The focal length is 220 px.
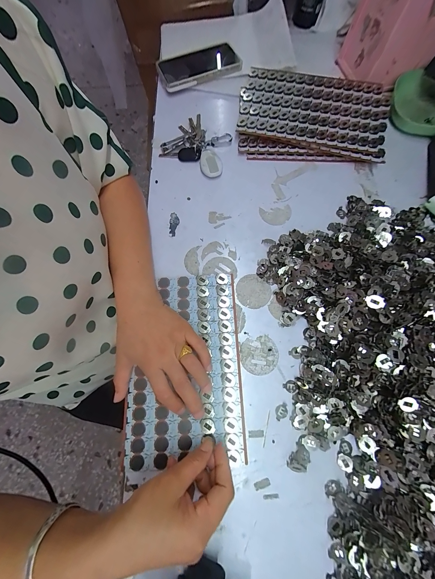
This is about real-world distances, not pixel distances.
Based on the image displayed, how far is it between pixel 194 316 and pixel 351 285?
22.2 centimetres

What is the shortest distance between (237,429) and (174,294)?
0.666 ft

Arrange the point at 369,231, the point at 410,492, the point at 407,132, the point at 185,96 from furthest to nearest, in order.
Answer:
the point at 185,96, the point at 407,132, the point at 369,231, the point at 410,492

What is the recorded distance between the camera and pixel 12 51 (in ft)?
0.564

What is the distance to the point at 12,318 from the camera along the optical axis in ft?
0.599

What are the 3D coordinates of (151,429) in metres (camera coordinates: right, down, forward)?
(-0.086, 0.183, 0.284)

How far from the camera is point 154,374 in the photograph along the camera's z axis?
0.268 m

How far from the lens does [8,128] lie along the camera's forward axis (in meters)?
0.167

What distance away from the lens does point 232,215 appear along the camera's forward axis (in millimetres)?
376

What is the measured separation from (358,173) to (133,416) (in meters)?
0.534

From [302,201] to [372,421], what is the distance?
342 mm

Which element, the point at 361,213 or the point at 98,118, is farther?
the point at 361,213

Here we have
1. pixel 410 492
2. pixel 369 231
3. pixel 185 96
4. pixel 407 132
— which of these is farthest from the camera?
pixel 185 96

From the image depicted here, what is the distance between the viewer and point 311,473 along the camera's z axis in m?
0.269

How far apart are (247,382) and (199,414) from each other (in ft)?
0.246

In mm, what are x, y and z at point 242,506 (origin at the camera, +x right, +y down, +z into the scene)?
(30, 262, 262)

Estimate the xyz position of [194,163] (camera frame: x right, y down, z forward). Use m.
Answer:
(-0.043, -0.236, 0.409)

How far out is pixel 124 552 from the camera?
0.181 metres

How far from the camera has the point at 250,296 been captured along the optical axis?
33.4 centimetres

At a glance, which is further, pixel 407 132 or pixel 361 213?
pixel 407 132

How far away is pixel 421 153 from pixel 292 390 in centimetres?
46.6

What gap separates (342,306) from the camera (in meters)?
0.292

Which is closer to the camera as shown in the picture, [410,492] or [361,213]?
[410,492]
